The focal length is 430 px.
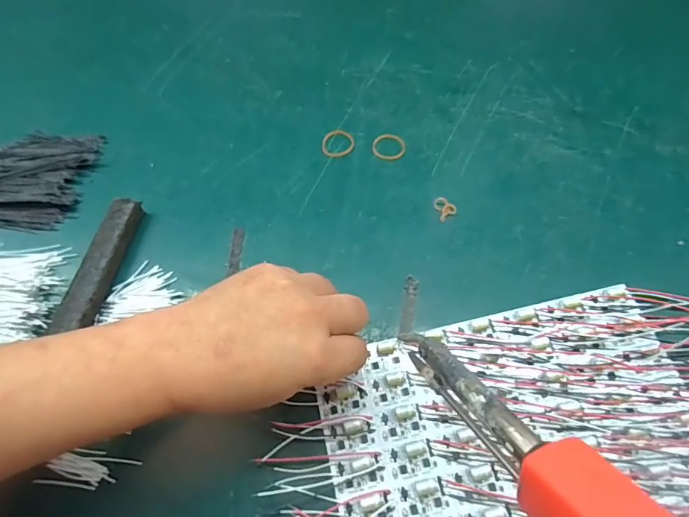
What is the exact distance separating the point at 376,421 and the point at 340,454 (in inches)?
1.22

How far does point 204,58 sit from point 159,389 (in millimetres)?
384

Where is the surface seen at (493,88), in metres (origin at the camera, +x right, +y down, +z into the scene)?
(0.150, -0.172, 0.431)

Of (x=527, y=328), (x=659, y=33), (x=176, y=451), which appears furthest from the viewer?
(x=659, y=33)

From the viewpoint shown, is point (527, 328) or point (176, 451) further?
point (527, 328)

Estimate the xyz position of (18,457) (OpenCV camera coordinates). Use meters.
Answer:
(-0.154, 0.095, 0.203)

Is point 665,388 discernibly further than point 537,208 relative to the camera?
No

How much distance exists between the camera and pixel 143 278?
0.341 metres

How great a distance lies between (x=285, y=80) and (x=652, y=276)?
14.83 inches

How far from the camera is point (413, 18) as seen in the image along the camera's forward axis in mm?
487

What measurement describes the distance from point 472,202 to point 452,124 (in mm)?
91

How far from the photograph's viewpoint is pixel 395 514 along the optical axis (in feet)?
0.851

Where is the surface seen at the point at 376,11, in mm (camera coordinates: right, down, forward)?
(37, -286, 495)

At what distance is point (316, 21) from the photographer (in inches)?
19.12

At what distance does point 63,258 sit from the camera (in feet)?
1.162

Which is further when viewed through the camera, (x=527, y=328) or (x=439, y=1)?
(x=439, y=1)

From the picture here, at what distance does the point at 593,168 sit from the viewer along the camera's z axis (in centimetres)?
37.9

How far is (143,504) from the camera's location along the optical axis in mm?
266

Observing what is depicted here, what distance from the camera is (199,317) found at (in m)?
0.229

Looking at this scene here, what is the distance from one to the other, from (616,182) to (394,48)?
0.260 m

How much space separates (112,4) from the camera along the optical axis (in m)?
0.518

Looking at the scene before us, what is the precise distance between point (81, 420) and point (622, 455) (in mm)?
310

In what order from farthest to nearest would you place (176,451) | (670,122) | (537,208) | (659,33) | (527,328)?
(659,33) → (670,122) → (537,208) → (527,328) → (176,451)
